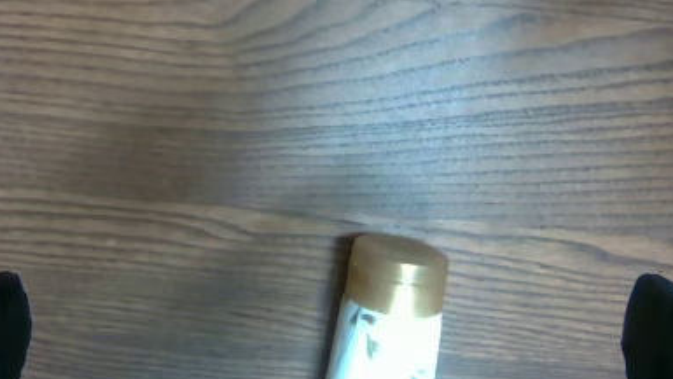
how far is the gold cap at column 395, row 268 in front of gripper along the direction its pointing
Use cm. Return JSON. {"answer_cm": 13.0}
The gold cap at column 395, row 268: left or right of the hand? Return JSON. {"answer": "right"}
